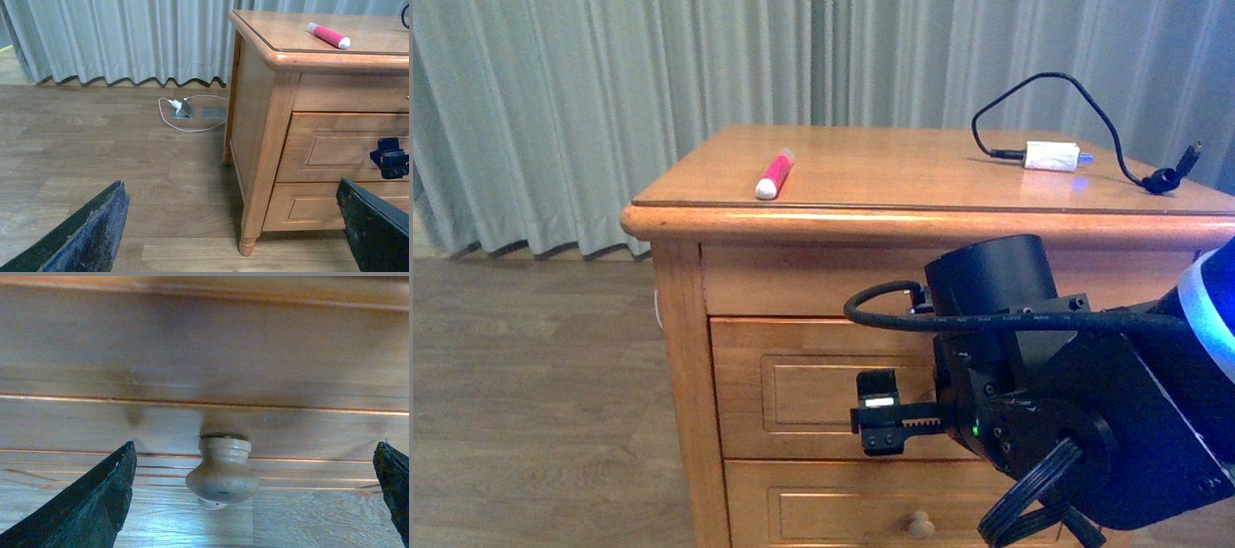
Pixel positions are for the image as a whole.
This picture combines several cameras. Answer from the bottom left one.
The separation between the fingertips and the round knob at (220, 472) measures 0.014 meters.
